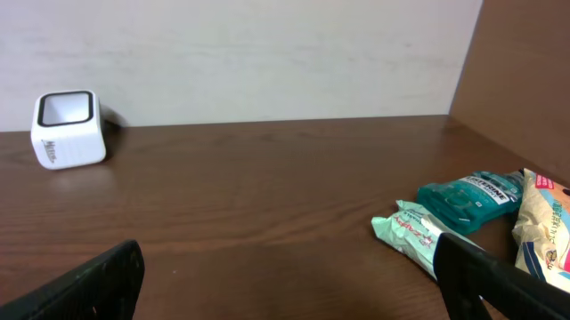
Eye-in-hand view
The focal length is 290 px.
Work out how far the spot at pixel x=262, y=184 is from the camera's viewpoint.
a) 29.7 cm
b) 42.9 cm
b) 42.9 cm
Roughly how far is the spot at pixel x=143, y=187 from the spot at pixel x=278, y=300 in the actual scene?
a) 46.3 cm
b) 14.1 cm
c) 83.9 cm
d) 25.5 cm
d) 25.5 cm
Looking at this photo, what's the depth of the spot at pixel x=278, y=300?
a) 26.9 cm
b) 39.9 cm
c) 12.2 cm
d) 18.1 cm
a) 26.9 cm
Check: the spot at pixel x=313, y=92 nearer than 100 cm to camera?
a) No
b) Yes
b) Yes
What's the z-distance of the spot at pixel x=143, y=187 from the camera?
a) 14.3 cm
b) 24.2 cm
c) 40.9 cm
c) 40.9 cm
depth of the spot at pixel x=322, y=282
a) 17.8 cm
b) 28.7 cm
b) 28.7 cm
